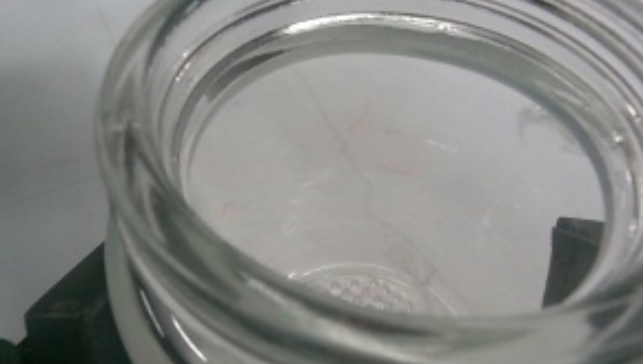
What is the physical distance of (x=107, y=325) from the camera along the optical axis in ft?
0.224

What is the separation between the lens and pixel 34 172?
25.2 cm

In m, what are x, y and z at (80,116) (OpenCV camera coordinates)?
(-0.139, -0.038, 0.282)

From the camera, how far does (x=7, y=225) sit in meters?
0.228

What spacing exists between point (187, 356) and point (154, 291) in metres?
0.011

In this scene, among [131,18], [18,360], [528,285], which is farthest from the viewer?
[131,18]

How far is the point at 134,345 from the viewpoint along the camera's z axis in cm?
7.0

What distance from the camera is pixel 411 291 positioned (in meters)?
0.188

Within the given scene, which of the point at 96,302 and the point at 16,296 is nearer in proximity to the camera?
the point at 96,302

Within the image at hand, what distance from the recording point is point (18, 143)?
0.268 m

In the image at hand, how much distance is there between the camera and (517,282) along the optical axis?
0.652ft

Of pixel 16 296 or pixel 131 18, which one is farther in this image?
pixel 131 18

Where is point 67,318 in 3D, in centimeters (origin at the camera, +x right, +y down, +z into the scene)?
(-3.4, 1.8, 6.3)

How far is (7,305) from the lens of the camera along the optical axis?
198mm

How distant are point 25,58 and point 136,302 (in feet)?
1.041

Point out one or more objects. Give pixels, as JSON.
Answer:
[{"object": "glass jar", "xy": [433, 169]}]

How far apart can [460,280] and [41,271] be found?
0.592 ft
